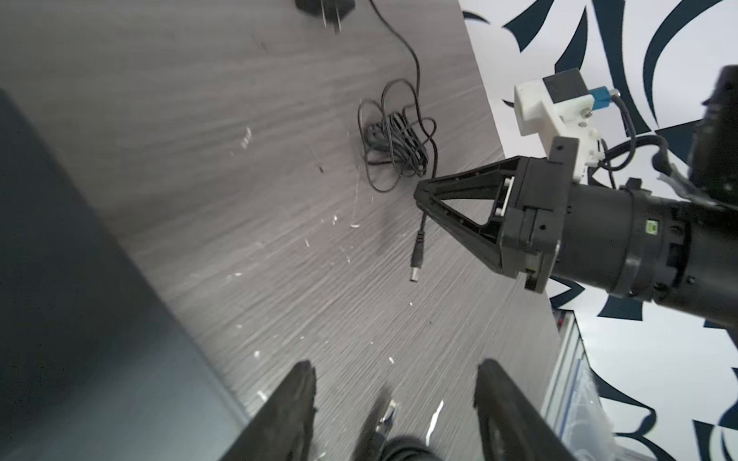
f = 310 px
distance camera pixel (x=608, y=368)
0.519 m
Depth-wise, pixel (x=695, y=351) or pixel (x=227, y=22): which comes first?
pixel (x=227, y=22)
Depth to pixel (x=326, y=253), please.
0.212 m
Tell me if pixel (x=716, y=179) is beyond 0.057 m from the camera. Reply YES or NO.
YES
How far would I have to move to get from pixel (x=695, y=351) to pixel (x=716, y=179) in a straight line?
0.459 m
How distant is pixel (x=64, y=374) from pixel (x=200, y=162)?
0.093 m
